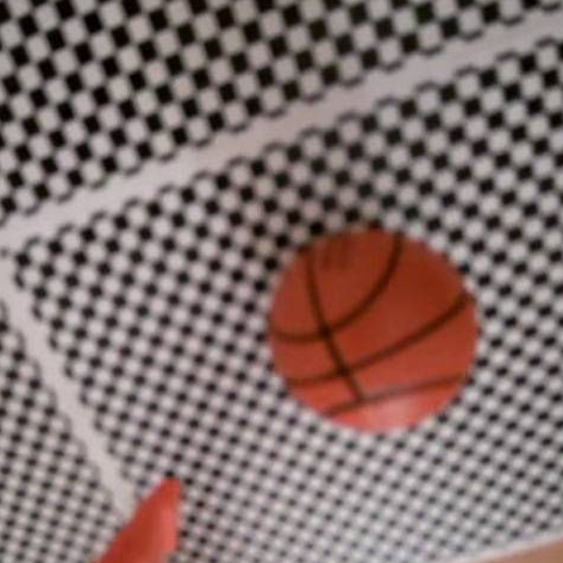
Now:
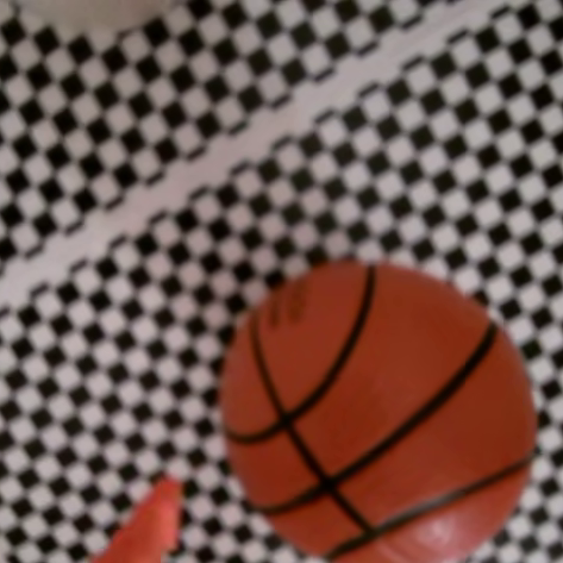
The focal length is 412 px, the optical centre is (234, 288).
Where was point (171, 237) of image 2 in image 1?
[243, 179]
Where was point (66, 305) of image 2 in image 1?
[151, 218]
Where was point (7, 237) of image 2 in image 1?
[112, 155]
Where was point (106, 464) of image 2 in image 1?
[162, 342]
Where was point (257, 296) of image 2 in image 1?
[301, 238]
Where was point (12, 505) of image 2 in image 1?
[88, 359]
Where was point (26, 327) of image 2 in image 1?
[118, 230]
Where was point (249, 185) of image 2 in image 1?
[313, 147]
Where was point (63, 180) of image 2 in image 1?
[165, 115]
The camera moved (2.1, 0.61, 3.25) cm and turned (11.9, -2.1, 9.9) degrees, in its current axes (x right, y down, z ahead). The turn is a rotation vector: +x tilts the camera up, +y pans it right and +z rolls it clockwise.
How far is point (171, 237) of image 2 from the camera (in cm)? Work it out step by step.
Match in image 1: (243, 179)
Lens distortion: small
With the camera's turn undone = (243, 179) rotated by (-11.9, 2.1, -9.9) degrees = (247, 265)
Parallax in x = 247 - 171 = 76 px
Pixels from centre = 247 - 234 = 13 px
Depth = (focal length × move right - pixels from centre × move ahead) / parallax = (412 × 2.1 - 13 × 3.25) / 76 = (865.2 - 42.25) / 76 = 822.95 / 76 = 10.8 cm
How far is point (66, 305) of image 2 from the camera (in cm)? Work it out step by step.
Match in image 1: (151, 218)
Lens distortion: small
With the camera's turn undone = (151, 218) rotated by (-11.9, 2.1, -9.9) degrees = (164, 318)
Parallax in x = 164 - 66 = 98 px
Pixels from centre = 164 - 234 = -70 px
Depth = (focal length × move right - pixels from centre × move ahead) / parallax = (412 × 2.1 - (-70) × 3.25) / 98 = (865.2 - (-227.5)) / 98 = 1092.7 / 98 = 11.2 cm
